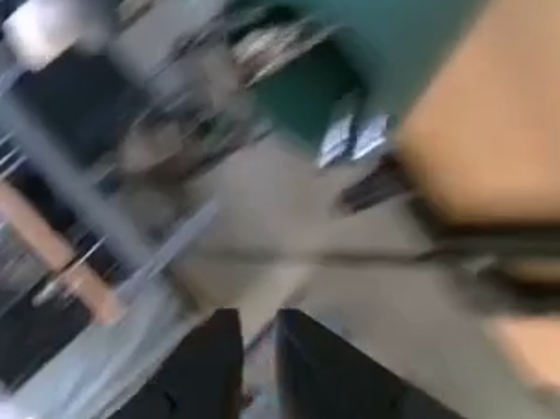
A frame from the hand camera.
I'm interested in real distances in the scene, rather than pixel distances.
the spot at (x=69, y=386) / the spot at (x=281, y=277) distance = 186 centimetres
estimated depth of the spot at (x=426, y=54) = 23 centimetres
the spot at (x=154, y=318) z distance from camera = 471 centimetres
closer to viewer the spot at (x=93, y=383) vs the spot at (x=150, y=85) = The spot at (x=150, y=85)
